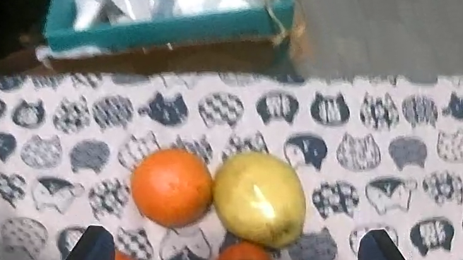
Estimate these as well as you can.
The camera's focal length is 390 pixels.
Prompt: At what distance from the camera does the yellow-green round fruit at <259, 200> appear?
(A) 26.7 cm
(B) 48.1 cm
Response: A

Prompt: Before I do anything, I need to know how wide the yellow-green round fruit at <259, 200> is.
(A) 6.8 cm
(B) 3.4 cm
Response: A

